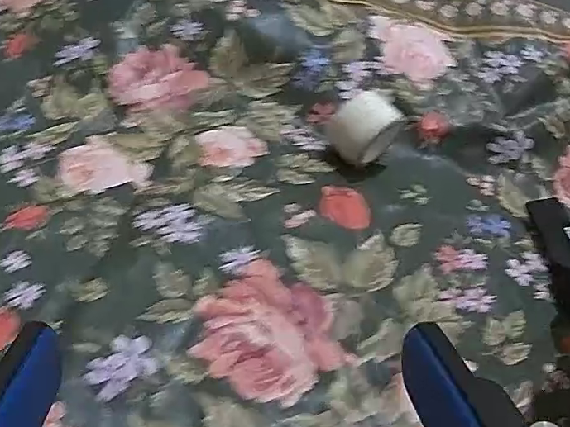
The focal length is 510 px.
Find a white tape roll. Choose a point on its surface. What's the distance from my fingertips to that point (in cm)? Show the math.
Where the fingertips would meet: at (230, 328), depth ~ 13.1 cm
White tape roll: at (361, 130), depth ~ 24.5 cm
Ahead = object depth - fingertip depth = 24.5 - 13.1 = 11.4 cm
Right of the fingertips ~ 6.5 cm
Down from the fingertips ~ -6.7 cm
Distance = sqrt(ahead**2 + right**2 + down**2) = sqrt(11.4**2 + 6.5**2 + (-6.7)**2) = 14.7 cm
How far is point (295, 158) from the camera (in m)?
0.27
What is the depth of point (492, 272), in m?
0.22
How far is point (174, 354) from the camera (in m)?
0.19
